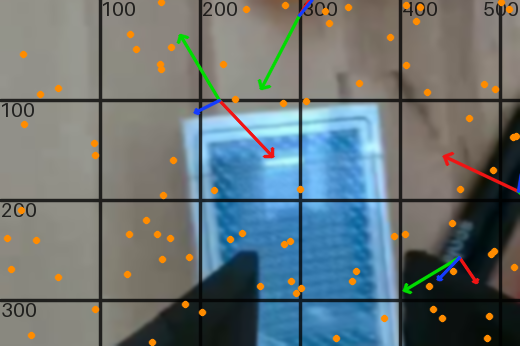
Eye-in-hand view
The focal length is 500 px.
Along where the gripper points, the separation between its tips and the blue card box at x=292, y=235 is 54 mm.
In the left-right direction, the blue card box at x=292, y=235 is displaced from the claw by 7 mm to the left.
